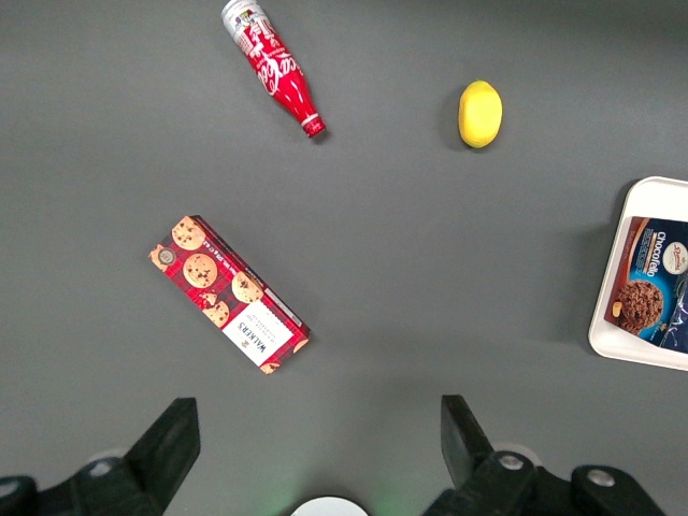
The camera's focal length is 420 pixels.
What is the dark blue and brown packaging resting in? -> A white tray
Work out how far the tray at x=647, y=194 is from the camera's viewpoint. -> 55.8 cm
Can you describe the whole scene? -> A red bottle, a yellow lemon-like fruit and a red box with cookies pictured on it are spread out on a plain surface. At the right edge, a white tray holds dark blue and brown packaging. Black gripper fingers and part of a round white object show along the bottom.
depth of the spot at pixel x=187, y=135 -> 54.3 cm
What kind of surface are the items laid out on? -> They are on a plain, flat grey surface.
What distance separates the box at x=653, y=284 from the camera? -> 49.6 cm
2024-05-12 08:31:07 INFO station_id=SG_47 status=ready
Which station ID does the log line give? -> The log line gives the station ID as SG_47.
Which of the red Coca-Cola bottle at x=271, y=67 or the spot at pixel x=285, y=469 is the shorter distance from the camera? -> The red Coca-Cola bottle at x=271, y=67
